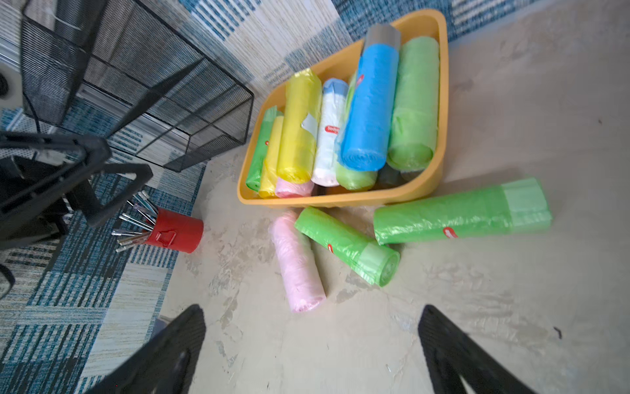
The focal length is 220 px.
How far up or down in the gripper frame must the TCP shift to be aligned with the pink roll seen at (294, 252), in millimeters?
128 millimeters down

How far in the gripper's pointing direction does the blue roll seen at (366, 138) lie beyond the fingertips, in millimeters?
151 millimeters

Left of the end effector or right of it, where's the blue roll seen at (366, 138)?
right

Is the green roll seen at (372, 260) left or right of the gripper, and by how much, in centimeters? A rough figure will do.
7 centimeters right

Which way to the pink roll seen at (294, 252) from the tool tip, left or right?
left

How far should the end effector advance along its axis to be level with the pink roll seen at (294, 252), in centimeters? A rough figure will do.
20 centimeters

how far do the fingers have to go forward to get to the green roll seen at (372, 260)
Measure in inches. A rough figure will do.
5 inches

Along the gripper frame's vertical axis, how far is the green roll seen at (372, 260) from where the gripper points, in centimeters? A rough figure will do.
9 centimeters down

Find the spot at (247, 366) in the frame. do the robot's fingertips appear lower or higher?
higher

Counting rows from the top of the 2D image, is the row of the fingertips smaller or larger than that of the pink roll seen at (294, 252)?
larger

